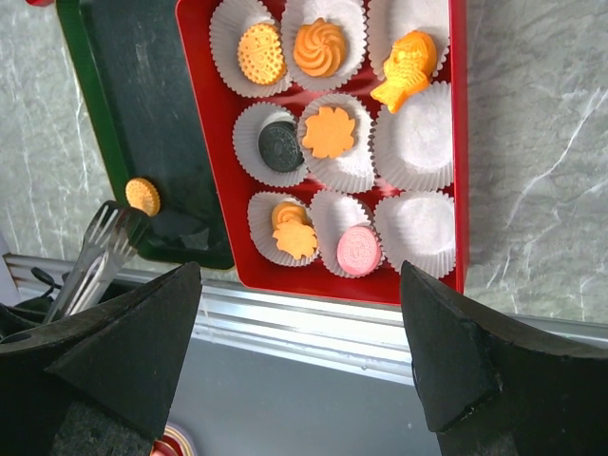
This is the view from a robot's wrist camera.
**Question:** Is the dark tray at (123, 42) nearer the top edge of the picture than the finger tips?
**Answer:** yes

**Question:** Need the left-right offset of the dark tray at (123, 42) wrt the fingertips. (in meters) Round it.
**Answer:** left by 0.19 meters

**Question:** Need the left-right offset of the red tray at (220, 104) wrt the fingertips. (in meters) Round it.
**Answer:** left by 0.08 meters

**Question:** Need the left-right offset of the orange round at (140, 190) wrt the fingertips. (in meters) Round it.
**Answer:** left by 0.20 meters

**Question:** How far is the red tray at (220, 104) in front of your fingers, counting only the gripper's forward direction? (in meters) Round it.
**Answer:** 0.21 meters

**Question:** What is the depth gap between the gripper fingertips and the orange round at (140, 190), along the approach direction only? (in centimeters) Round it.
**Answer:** 23 centimeters

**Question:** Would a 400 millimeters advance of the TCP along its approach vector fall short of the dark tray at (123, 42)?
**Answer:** no

